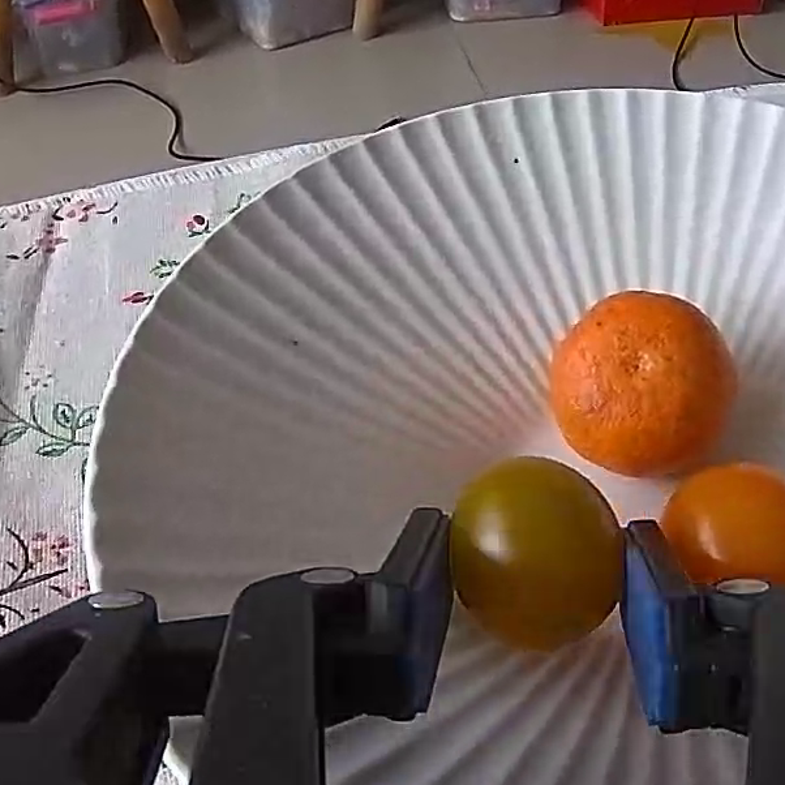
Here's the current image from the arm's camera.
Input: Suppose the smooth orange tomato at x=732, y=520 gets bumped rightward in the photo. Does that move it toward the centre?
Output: No.
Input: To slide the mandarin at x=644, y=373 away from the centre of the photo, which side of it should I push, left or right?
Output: Left.
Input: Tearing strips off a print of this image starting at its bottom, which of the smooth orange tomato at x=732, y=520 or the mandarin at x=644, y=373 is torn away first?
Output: The smooth orange tomato.
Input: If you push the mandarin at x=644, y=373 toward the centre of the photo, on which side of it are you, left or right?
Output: Right.
